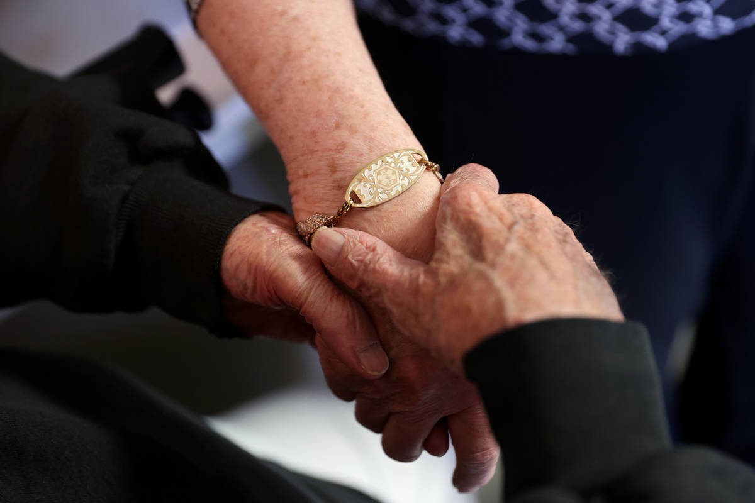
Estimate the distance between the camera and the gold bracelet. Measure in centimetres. 33.6 centimeters.
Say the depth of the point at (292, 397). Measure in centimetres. 46.6 centimeters.
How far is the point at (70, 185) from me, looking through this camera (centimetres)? 35.4 centimeters.
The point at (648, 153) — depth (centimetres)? 44.8 centimeters.
